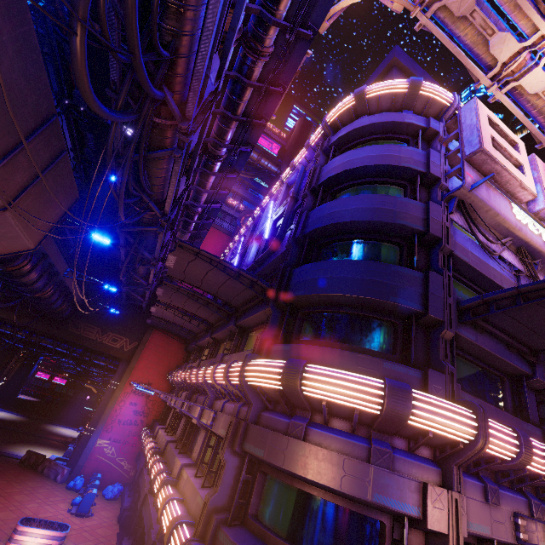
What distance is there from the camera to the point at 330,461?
614 centimetres

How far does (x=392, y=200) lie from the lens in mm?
9828

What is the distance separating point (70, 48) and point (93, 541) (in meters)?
21.7

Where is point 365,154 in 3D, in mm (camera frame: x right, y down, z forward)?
(3927, -4967, 11477)

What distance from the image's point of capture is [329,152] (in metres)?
14.2

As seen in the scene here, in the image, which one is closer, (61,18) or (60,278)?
(61,18)

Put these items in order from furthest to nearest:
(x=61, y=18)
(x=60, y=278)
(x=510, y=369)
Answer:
(x=60, y=278)
(x=61, y=18)
(x=510, y=369)

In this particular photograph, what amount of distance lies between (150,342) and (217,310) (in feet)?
46.5

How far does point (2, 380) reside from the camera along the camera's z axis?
3591 centimetres

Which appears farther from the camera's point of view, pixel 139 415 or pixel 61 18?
pixel 139 415

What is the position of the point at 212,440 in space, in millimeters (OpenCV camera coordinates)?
(-2587, 7247, 11742)

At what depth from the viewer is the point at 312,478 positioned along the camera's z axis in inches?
239

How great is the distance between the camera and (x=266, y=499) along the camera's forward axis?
7094 millimetres

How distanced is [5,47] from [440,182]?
42.3 feet

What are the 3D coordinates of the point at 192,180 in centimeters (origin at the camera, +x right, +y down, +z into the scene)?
(-465, -539, 1591)

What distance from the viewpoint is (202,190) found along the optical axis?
14.8m

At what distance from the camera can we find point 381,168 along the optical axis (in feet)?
36.0

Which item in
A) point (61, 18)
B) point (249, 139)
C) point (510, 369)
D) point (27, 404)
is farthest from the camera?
point (27, 404)

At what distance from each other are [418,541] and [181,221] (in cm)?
1828

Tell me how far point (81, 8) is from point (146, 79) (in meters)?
2.02

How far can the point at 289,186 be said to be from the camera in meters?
17.8

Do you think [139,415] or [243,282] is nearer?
[243,282]

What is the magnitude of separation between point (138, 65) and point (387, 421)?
8.58 metres
